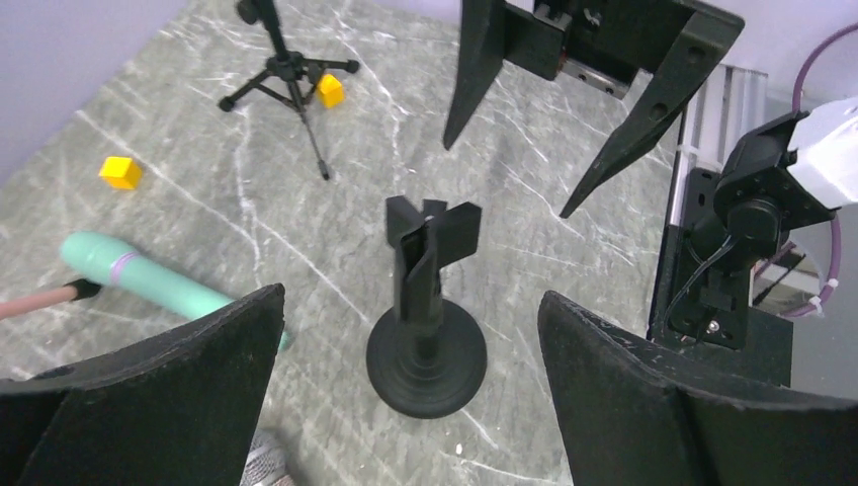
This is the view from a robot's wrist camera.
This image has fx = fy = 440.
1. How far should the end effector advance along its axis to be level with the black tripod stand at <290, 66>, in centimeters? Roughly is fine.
approx. 35 cm
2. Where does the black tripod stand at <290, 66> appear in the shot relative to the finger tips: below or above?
above
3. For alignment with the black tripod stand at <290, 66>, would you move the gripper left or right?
left
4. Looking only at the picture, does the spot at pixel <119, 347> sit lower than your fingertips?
yes
